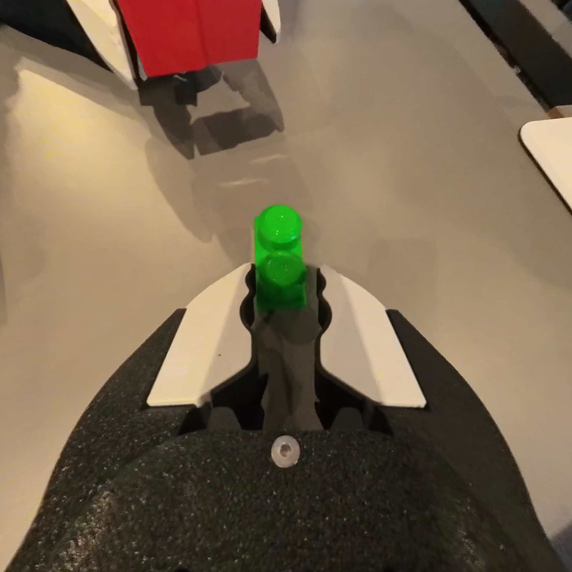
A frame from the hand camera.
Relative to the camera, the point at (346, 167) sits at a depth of 216 mm.
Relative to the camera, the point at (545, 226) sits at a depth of 221 mm.
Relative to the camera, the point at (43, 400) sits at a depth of 133 mm.
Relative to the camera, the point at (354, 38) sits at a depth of 282 mm.
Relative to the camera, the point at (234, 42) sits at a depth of 127 mm.
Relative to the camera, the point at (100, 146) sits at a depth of 191 mm.
